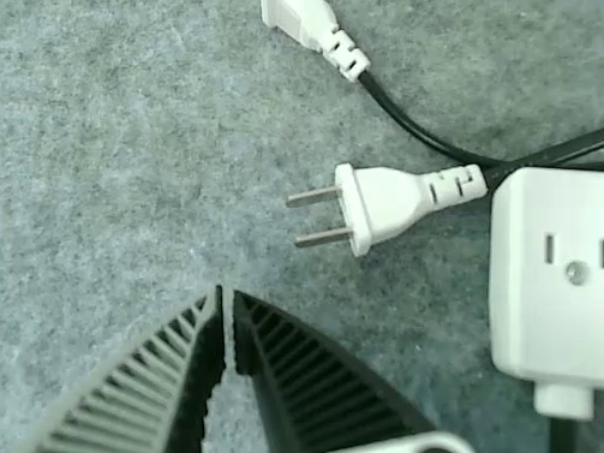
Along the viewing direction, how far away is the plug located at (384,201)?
13.0 cm

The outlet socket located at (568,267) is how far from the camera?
11.8 cm

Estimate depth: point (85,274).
14.6 cm

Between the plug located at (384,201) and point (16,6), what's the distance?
12.1 cm

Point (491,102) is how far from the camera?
14.6 cm

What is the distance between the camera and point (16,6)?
15.3 cm

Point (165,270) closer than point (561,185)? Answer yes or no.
no

